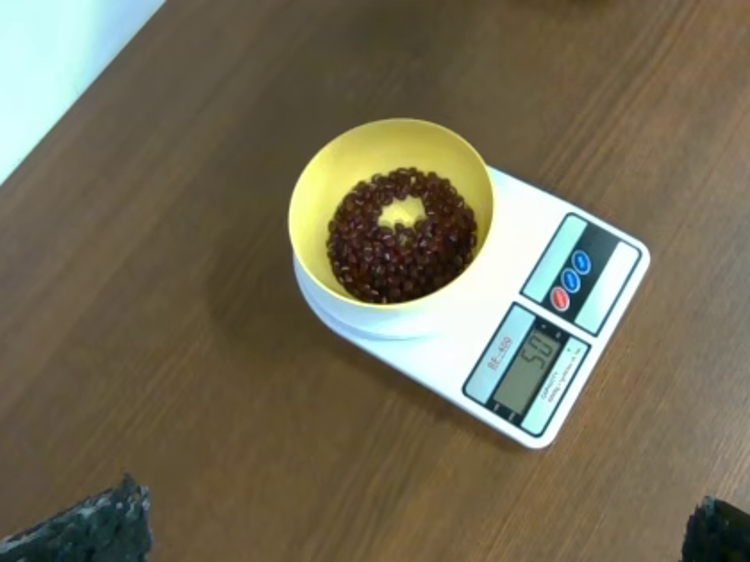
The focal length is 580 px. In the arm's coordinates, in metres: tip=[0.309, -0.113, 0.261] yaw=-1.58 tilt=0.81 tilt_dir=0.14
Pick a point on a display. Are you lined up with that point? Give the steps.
Display: at (515, 393)
Going straight down, the gripper lands at: (492, 530)
Offset right in the picture ≈ 0.016 m
Offset up in the picture ≈ 0.078 m
Picture right, in the arm's axes = (cos(yaw), sin(yaw)) = (cos(-1.58), sin(-1.58)) = (-0.009, -1.000)
Picture up, in the arm's axes = (-sin(yaw), cos(yaw)) = (1.000, -0.009)
Move = offset right × picture right + offset up × picture up = 0.016 × (-0.009, -1.000) + 0.078 × (1.000, -0.009) = (0.078, -0.017) m
New position = tip + move = (0.309, -0.113) + (0.078, -0.017) = (0.387, -0.130) m
Length of the move = √(0.078² + (-0.017)²) = 0.080 m
Lined up (within 0.02 m)? 0.080 ≥ 0.02, so no
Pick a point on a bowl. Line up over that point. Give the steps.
Bowl: at (383, 145)
Going straight down, the gripper lands at: (492, 530)
Offset right in the picture ≈ -0.058 m
Offset up in the picture ≈ 0.224 m
Picture right, in the arm's axes = (cos(yaw), sin(yaw)) = (cos(-1.58), sin(-1.58)) = (-0.009, -1.000)
Picture up, in the arm's axes = (-sin(yaw), cos(yaw)) = (1.000, -0.009)
Move = offset right × picture right + offset up × picture up = -0.058 × (-0.009, -1.000) + 0.224 × (1.000, -0.009) = (0.225, 0.056) m
New position = tip + move = (0.309, -0.113) + (0.225, 0.056) = (0.534, -0.057) m
Length of the move = √(0.225² + 0.056²) = 0.232 m
Lined up before the move (within 0.02 m)? 0.232 ≥ 0.02, so no
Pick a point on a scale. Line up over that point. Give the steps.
Scale: at (506, 359)
Going straight down, the gripper lands at: (492, 530)
Offset right in the picture ≈ 0.012 m
Offset up in the picture ≈ 0.099 m
Picture right, in the arm's axes = (cos(yaw), sin(yaw)) = (cos(-1.58), sin(-1.58)) = (-0.009, -1.000)
Picture up, in the arm's axes = (-sin(yaw), cos(yaw)) = (1.000, -0.009)
Move = offset right × picture right + offset up × picture up = 0.012 × (-0.009, -1.000) + 0.099 × (1.000, -0.009) = (0.099, -0.013) m
New position = tip + move = (0.309, -0.113) + (0.099, -0.013) = (0.408, -0.126) m
Length of the move = √(0.099² + (-0.013)²) = 0.100 m
Lined up before the move (within 0.02 m)? 0.100 ≥ 0.02, so no
